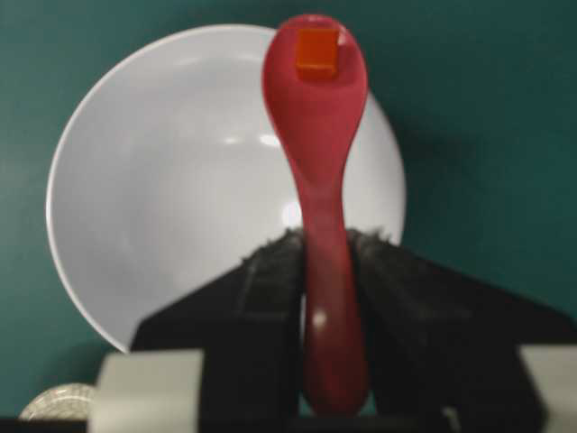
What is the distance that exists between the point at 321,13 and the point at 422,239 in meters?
0.138

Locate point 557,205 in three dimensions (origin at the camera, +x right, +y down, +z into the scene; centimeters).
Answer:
(14.4, -1.1, 30.9)

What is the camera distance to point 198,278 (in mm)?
298

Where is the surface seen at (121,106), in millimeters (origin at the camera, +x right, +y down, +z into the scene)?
(-76, -55, 271)

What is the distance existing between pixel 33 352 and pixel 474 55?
0.287 m

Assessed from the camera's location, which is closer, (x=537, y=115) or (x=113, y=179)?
(x=113, y=179)

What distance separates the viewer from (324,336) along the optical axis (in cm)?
13.8

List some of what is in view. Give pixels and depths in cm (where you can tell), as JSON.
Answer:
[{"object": "white bowl", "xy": [154, 172], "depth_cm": 30.1}, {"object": "spoon", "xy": [317, 172]}, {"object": "red block", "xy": [315, 50]}]

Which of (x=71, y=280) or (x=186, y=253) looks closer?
(x=71, y=280)

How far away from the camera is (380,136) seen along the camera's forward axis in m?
0.253

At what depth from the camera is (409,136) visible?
1.042 ft

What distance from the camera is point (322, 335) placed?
0.454 ft

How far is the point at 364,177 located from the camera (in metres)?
0.270

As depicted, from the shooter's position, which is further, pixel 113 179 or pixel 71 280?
pixel 113 179

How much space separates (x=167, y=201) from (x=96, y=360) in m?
0.092

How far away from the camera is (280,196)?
0.307m

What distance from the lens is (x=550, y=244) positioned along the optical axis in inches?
12.05

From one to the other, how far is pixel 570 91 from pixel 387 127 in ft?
0.442
